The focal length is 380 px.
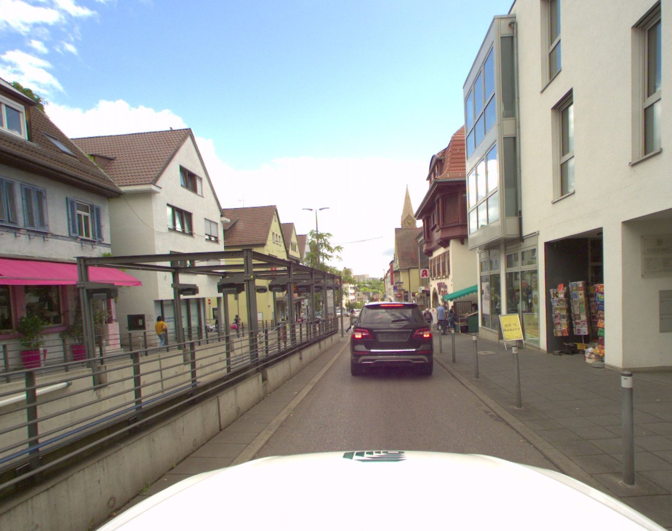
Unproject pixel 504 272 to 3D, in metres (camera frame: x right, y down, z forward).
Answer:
(6.20, 0.26, 13.43)

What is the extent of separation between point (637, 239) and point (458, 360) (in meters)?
5.05

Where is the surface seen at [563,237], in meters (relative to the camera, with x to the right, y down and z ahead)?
(5.79, -0.71, 9.22)

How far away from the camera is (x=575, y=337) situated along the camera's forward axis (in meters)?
9.90

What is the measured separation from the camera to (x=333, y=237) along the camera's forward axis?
2742 cm

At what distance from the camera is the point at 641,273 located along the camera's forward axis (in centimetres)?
687

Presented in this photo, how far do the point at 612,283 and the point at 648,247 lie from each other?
0.91 m

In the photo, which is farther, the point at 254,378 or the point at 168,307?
the point at 168,307

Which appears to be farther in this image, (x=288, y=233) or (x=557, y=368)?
(x=288, y=233)

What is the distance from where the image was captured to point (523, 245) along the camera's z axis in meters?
11.7

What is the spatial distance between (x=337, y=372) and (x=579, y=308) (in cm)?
667

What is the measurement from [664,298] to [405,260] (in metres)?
52.9

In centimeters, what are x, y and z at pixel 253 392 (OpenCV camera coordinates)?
(-130, 201, 598)

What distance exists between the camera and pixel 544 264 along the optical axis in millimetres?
10178

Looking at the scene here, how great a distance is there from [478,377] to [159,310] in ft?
61.5

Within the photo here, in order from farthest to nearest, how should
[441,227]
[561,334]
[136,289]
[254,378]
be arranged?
[441,227]
[136,289]
[561,334]
[254,378]

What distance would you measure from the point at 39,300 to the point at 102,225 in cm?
482

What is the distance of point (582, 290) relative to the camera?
31.1 ft

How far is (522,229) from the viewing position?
11.7m

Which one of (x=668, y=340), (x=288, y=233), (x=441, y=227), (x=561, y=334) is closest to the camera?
(x=668, y=340)

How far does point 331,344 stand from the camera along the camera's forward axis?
15145 mm

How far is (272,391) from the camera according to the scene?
270 inches

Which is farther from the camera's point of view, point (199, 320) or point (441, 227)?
point (199, 320)
